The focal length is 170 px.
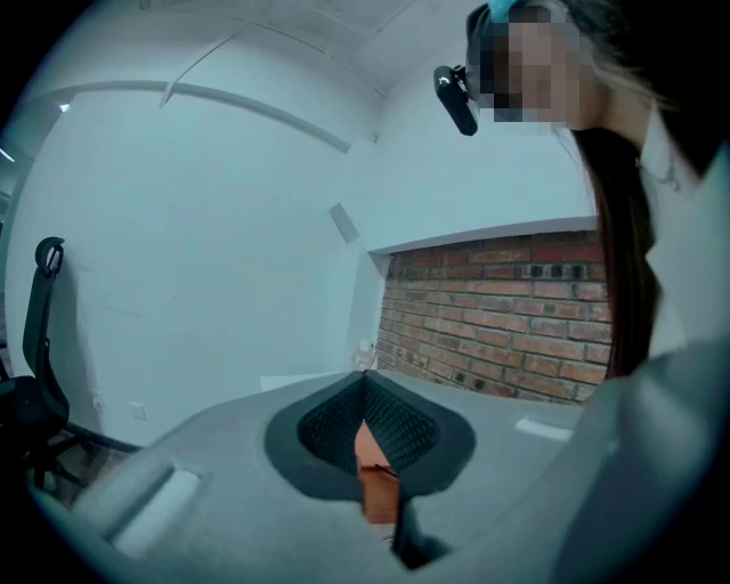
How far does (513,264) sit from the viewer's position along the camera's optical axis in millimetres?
489

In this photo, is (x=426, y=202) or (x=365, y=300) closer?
(x=426, y=202)

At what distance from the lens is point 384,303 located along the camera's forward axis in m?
0.989

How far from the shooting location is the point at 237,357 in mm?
680

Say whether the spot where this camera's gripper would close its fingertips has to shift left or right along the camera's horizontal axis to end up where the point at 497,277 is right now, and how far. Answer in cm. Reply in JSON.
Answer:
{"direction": "right", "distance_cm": 47.2}

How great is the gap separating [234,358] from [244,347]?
0.252 feet

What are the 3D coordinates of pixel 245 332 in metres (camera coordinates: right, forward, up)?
(-0.558, 0.707, -0.205)

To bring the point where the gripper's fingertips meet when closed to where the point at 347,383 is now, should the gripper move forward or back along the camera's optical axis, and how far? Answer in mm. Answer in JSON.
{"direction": "back", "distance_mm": 18}

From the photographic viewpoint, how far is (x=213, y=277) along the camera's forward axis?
0.627 meters

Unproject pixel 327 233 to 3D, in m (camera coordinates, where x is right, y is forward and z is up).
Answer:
(-0.210, 0.953, 0.321)

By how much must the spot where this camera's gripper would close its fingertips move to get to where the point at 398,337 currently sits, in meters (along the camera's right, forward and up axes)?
(0.168, 0.754, -0.196)

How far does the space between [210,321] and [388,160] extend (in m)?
1.315

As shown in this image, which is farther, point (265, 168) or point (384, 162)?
point (384, 162)

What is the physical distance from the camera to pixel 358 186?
3.256 ft

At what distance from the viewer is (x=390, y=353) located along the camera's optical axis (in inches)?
34.66

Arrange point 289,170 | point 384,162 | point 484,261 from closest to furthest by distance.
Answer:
point 484,261
point 289,170
point 384,162

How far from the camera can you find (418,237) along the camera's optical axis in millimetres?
675

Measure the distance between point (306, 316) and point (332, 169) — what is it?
2.987 ft

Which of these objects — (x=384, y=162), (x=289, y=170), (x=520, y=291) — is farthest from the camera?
(x=384, y=162)

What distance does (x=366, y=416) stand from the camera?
3.78 inches

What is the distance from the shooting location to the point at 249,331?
71.6cm

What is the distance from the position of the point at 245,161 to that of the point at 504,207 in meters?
1.139

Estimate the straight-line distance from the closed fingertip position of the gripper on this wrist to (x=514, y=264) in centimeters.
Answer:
65.3

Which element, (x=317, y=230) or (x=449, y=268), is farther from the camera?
(x=317, y=230)

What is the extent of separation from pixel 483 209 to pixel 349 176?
827 mm

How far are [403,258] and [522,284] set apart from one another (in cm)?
59.5

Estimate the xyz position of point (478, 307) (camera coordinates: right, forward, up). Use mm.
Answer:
(426, 575, -69)
